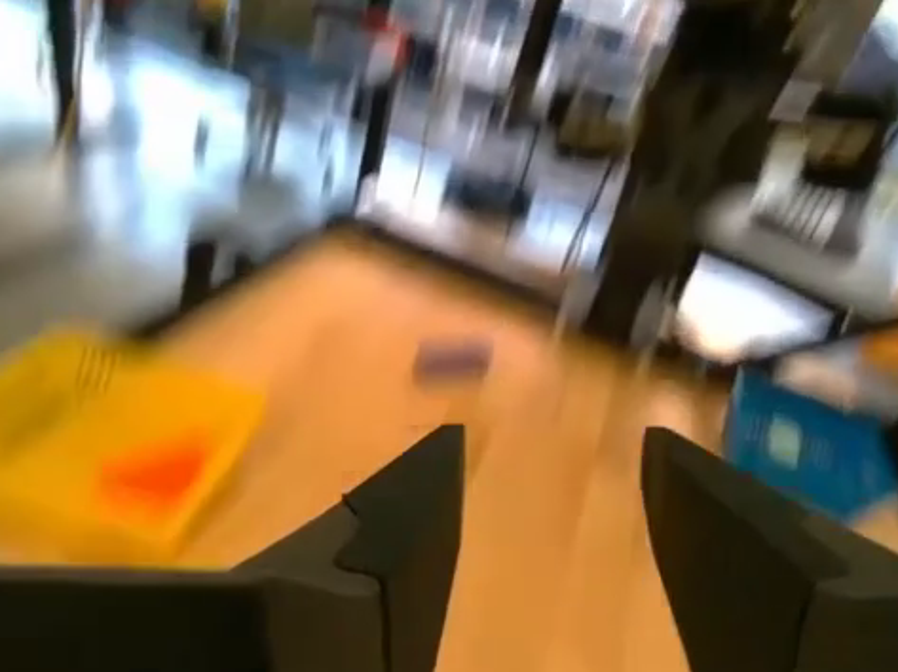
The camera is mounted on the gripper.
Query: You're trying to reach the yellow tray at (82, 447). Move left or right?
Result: Left
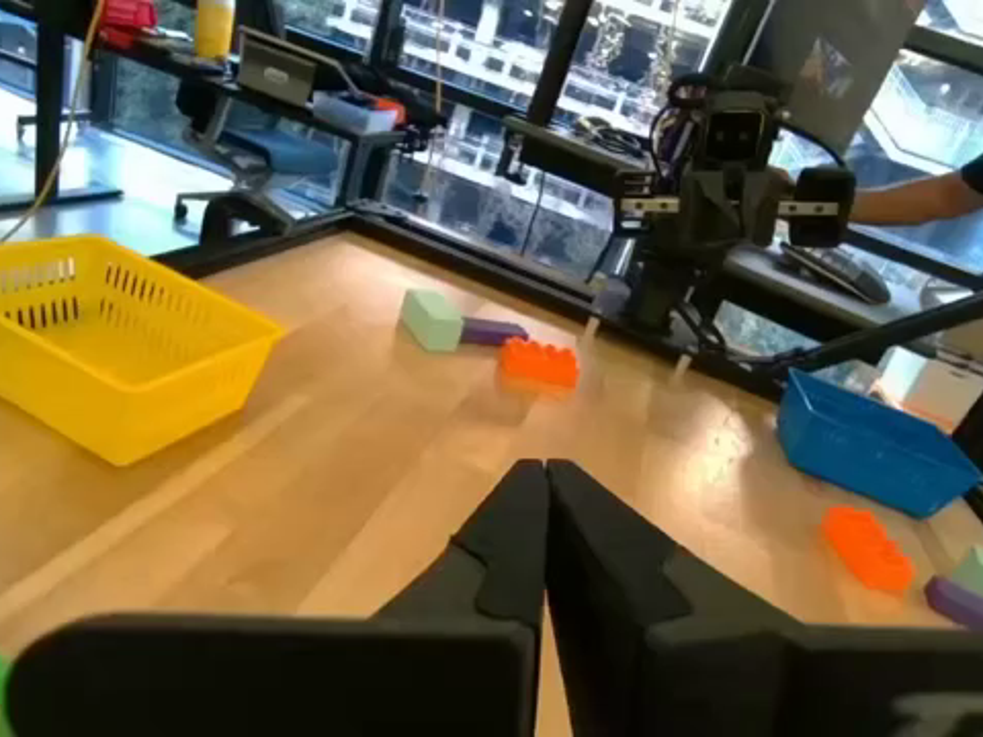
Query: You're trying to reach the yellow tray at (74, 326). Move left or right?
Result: Left
